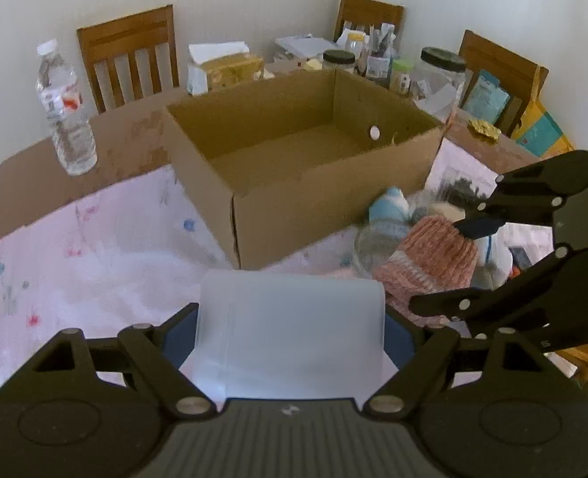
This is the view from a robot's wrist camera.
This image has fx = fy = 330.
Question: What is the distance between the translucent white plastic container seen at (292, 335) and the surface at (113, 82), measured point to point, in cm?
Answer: 132.0 cm.

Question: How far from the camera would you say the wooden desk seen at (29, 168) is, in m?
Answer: 0.456 m.

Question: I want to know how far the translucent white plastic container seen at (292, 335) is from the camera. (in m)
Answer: 0.130 m.

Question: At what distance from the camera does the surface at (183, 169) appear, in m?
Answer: 0.371 m.

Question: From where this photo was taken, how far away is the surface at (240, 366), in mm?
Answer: 123 mm.

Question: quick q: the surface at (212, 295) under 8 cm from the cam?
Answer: No.

